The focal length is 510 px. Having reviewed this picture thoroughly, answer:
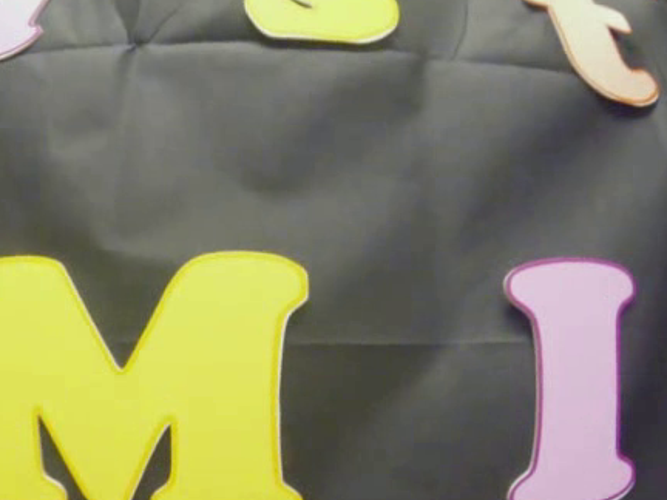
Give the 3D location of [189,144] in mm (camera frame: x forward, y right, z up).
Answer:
(490, -144, 130)

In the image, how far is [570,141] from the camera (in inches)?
21.40

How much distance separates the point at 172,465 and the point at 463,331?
0.322 meters

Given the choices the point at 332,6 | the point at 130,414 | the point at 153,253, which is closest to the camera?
the point at 130,414

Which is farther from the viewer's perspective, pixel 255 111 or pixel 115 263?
pixel 255 111

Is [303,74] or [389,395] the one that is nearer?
[389,395]

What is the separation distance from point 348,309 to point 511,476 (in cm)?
26.0

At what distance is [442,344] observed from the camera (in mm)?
470

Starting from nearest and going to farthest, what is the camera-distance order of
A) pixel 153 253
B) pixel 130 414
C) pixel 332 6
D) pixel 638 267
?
pixel 130 414 → pixel 153 253 → pixel 638 267 → pixel 332 6

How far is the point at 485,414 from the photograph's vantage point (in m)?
0.450

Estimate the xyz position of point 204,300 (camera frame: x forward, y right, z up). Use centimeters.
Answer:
(44.4, -11.9, -5.2)

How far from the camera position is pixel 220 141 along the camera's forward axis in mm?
496

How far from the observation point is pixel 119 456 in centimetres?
39.0

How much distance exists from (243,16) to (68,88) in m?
0.230

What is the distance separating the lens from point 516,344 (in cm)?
47.3

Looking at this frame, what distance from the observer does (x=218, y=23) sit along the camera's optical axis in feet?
1.754

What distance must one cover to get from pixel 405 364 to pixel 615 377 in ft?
0.802

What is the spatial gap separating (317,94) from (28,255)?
1.182 ft

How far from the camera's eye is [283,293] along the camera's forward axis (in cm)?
45.9

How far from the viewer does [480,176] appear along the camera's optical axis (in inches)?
20.66

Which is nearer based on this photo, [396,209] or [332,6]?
[396,209]

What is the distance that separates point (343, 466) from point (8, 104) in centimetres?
58.9

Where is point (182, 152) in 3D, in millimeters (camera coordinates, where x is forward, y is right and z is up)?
(486, -150, 121)
